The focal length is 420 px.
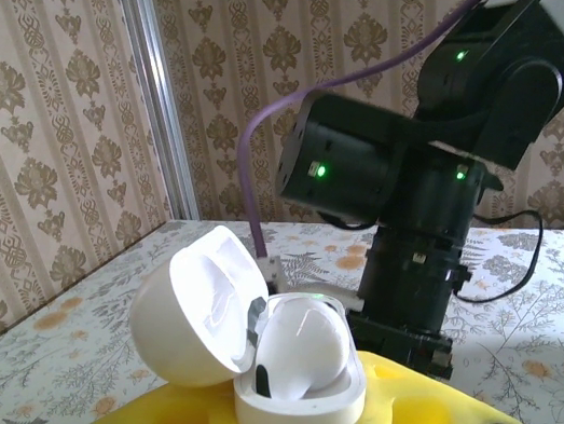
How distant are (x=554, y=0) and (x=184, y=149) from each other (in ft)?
2.380

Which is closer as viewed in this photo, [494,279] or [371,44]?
[494,279]

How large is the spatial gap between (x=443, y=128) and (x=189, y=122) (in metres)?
0.672

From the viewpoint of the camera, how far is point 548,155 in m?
0.621

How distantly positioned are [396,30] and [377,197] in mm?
495

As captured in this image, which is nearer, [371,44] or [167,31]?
[371,44]

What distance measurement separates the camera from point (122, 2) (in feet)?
2.462

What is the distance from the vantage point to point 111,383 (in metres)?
0.425

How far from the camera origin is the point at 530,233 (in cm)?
60.5

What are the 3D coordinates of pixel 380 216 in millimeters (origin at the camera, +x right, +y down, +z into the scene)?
(62, 3, 263)

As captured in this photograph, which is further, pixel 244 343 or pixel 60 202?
pixel 60 202

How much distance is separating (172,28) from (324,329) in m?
0.808

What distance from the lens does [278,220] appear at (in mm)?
839

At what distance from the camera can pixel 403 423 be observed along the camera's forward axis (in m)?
0.068

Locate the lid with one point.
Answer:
(197, 306)

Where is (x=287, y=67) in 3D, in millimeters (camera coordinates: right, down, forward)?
(9, -245, 721)

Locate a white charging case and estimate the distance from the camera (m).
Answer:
(300, 398), 0.064 m

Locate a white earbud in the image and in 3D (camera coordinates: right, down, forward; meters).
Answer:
(305,339), at (0.004, 0.021, 0.070)

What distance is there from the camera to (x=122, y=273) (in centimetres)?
65.9

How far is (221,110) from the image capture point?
796 mm
